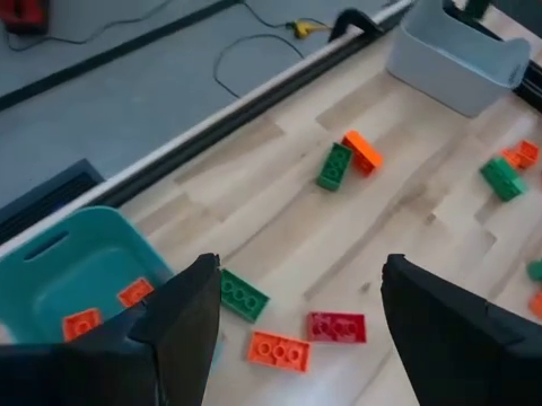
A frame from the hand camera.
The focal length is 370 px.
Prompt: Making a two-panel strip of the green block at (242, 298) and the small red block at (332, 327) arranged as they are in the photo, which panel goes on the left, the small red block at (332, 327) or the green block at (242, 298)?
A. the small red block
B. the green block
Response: B.

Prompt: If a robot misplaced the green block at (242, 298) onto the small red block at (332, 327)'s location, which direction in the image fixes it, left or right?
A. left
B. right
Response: A.

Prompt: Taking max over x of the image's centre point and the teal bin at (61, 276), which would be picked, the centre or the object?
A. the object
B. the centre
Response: B.

